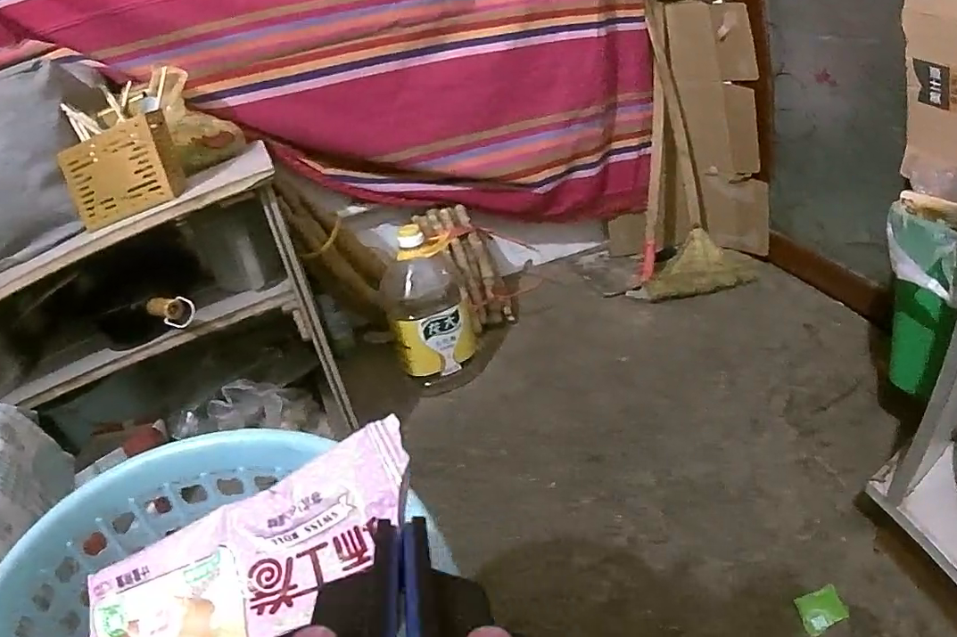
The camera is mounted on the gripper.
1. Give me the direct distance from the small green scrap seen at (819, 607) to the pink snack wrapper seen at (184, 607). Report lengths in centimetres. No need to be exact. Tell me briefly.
About 80 cm, straight-line.
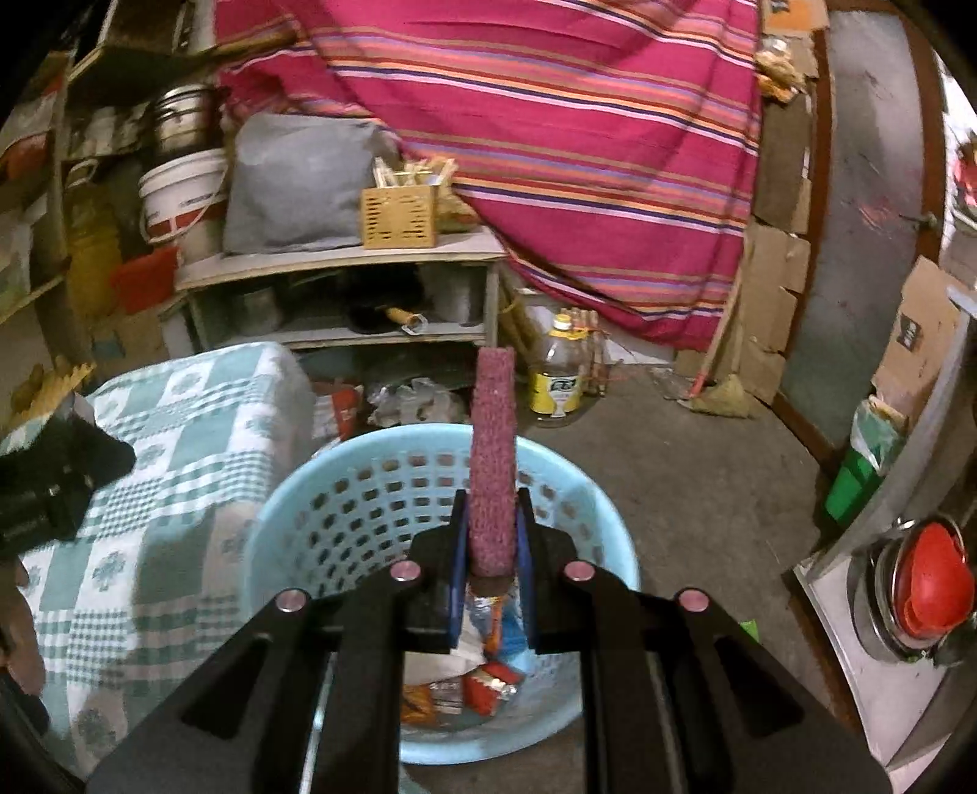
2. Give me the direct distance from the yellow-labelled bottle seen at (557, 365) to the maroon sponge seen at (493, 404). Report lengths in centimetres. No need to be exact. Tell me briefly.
About 96 cm, straight-line.
